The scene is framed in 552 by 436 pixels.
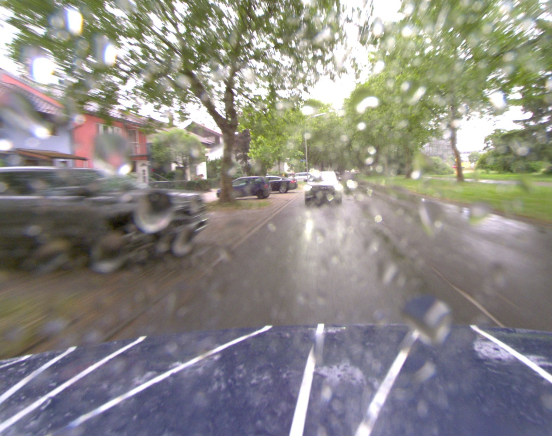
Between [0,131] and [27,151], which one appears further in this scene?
[27,151]

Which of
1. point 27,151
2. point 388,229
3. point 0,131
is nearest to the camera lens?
point 388,229

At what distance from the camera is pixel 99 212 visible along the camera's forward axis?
18.1 feet

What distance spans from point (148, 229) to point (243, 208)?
862 cm

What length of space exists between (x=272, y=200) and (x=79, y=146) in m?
15.1

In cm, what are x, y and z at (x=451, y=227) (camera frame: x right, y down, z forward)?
(484, 29, 761)

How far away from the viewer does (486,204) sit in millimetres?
10098

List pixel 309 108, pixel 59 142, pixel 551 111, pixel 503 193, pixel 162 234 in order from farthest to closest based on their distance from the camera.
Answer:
pixel 309 108
pixel 551 111
pixel 59 142
pixel 503 193
pixel 162 234

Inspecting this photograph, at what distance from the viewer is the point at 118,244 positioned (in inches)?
215

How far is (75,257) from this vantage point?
5.73 metres

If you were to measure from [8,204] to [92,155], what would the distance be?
2121 centimetres

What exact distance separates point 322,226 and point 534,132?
34.8 metres

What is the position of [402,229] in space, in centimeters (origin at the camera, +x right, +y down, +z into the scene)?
(348, 33, 777)

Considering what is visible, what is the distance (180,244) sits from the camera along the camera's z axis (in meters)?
5.63

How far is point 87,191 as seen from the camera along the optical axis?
575 centimetres

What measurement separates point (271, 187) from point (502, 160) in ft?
122

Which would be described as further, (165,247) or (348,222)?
(348,222)

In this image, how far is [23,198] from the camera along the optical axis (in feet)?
18.9

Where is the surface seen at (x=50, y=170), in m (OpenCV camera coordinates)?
(-14.34, -3.31, 21.70)

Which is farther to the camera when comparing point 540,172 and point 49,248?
point 540,172

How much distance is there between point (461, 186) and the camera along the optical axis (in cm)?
1798

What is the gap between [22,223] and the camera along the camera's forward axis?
562cm

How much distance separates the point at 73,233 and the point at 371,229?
21.2 feet
